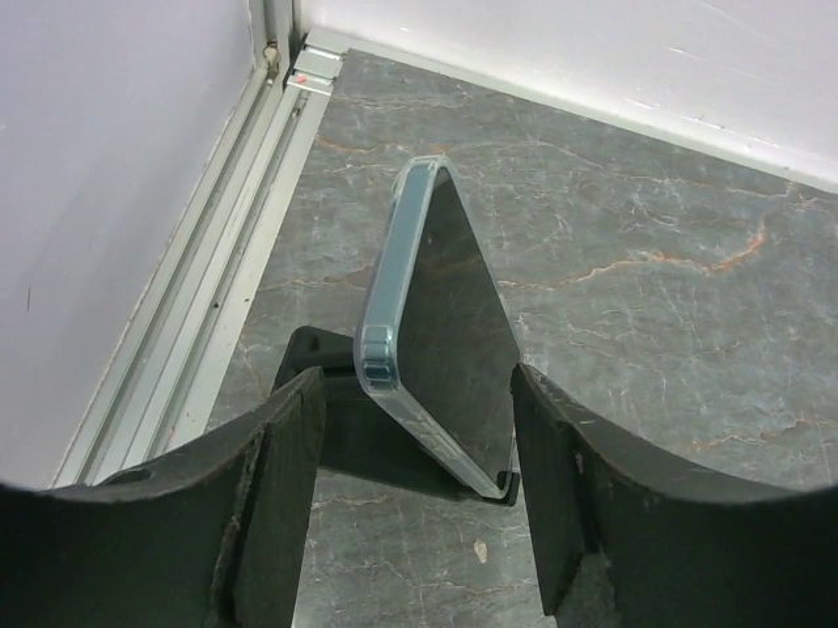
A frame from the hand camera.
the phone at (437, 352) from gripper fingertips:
10 mm
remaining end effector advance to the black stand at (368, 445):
31 mm
